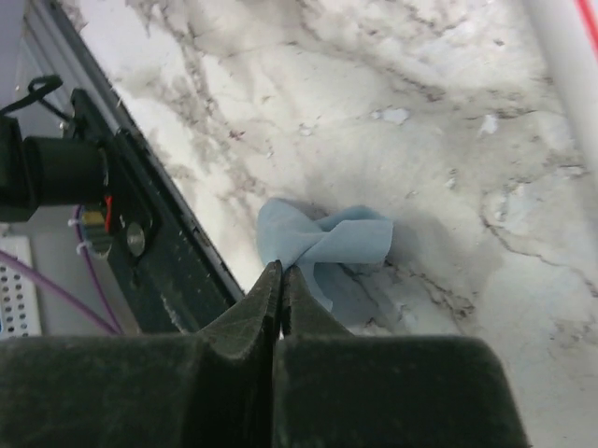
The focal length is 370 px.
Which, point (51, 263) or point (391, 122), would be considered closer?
point (391, 122)

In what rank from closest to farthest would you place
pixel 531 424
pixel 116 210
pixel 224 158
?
pixel 531 424 → pixel 224 158 → pixel 116 210

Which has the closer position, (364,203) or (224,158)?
(364,203)

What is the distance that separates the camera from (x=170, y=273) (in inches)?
12.30

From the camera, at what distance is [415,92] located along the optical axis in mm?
164

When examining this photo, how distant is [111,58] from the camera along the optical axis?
1.112ft

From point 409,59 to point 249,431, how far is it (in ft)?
0.528

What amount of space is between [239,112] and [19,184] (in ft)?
0.601

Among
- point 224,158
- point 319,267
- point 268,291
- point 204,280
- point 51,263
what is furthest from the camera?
point 51,263

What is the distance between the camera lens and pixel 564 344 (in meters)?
0.139

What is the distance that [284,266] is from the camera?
0.485 ft

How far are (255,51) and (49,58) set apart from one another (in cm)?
36.5

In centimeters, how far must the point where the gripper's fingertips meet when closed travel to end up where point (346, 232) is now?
3.1

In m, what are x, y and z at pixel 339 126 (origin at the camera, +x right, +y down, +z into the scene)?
(0.020, -0.052, 0.191)

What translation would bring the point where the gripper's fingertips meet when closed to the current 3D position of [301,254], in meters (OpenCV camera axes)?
(0.006, -0.008, 0.003)

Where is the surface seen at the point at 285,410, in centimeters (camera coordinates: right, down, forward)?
(-0.1, 1.5, 2.9)

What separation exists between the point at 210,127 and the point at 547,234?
0.692ft

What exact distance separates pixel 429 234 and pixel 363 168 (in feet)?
0.152

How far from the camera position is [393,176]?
17.5 cm

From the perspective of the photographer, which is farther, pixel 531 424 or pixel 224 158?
pixel 224 158

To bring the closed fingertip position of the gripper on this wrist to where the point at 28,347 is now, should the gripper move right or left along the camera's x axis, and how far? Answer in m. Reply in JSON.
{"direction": "left", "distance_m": 0.019}

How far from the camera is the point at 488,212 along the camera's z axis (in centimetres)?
15.1

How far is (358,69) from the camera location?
0.594 feet

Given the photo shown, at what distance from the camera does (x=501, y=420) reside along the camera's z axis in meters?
0.029

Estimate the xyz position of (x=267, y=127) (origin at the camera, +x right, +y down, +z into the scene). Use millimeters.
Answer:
(-21, -61, 224)

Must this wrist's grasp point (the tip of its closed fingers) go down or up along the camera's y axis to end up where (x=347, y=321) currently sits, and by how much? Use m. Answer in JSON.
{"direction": "down", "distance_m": 0.033}

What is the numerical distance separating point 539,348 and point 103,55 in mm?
412
